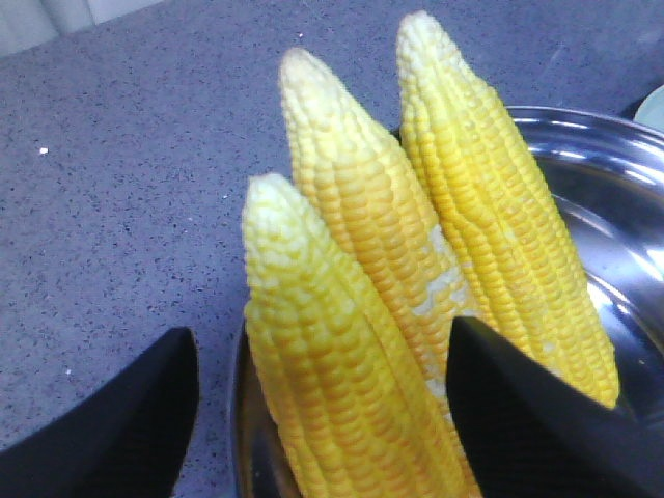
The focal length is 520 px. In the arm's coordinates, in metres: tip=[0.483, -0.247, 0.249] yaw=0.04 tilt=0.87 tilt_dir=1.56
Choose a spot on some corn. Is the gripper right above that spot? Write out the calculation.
Corn: pixel (354, 409)
Where the gripper would land: (318, 366)
Offset right in the image: about 0.011 m
Offset up in the image: about -0.008 m
Image right, in the arm's axes = (cos(yaw), sin(yaw)) = (cos(0.04), sin(0.04)) = (0.999, 0.040)
Image up, in the arm's axes = (-sin(yaw), cos(yaw)) = (-0.040, 0.999)
Move = offset right * image right + offset up * image up = 0.011 * (0.999, 0.040) + (-0.008) * (-0.040, 0.999) = (0.011, -0.008) m
Goal = tip + move = (0.483, -0.247) + (0.011, -0.008) = (0.494, -0.255) m
Length of the move = sqrt(0.011^2 + (-0.008)^2) = 0.014 m
Lined up (within 0.02 m)? 0.014 < 0.02, so yes
